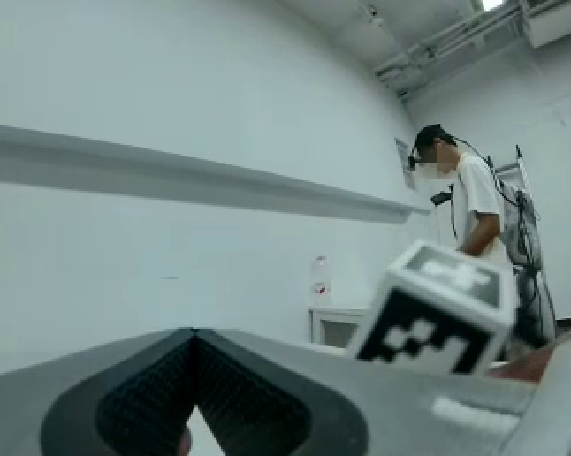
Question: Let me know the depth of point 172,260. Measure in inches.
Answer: 39.8 inches or so.

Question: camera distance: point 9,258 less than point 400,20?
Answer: Yes

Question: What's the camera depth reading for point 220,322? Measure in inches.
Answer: About 45.1 inches.

